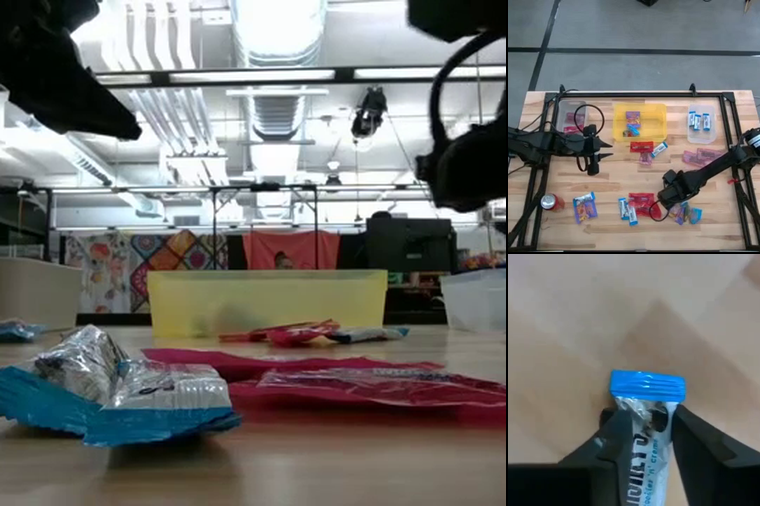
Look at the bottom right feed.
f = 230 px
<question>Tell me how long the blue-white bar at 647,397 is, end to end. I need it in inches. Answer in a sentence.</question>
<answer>The longest side of the blue-white bar at 647,397 is approximately 1.3in.</answer>
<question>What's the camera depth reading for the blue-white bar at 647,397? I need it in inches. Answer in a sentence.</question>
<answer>The distance between the lens and the blue-white bar at 647,397 is 3.8in.</answer>
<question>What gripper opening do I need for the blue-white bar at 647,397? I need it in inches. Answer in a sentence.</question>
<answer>The true width of the blue-white bar at 647,397 is 0.5in.</answer>
